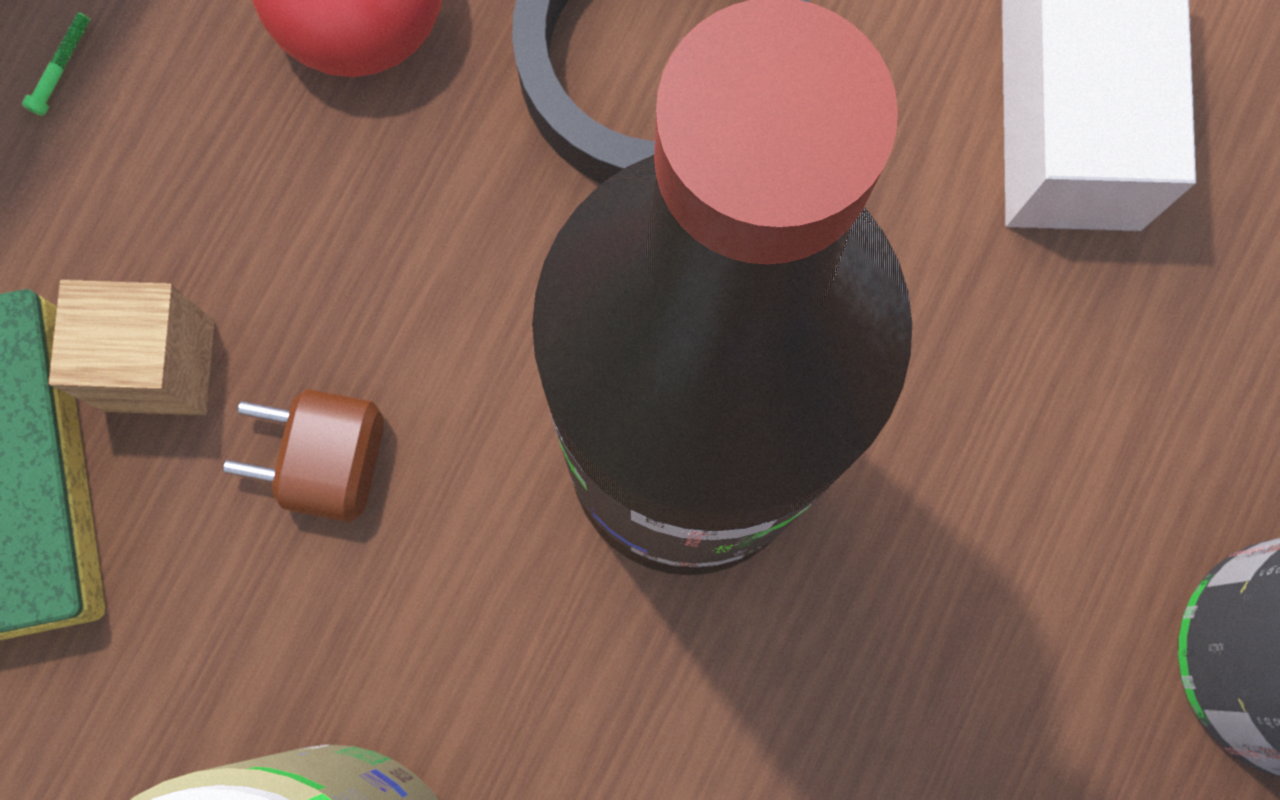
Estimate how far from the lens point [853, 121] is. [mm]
185 mm.
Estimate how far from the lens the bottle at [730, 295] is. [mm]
219 mm.
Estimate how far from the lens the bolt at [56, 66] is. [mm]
498 mm.
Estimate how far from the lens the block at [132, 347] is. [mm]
440 mm.
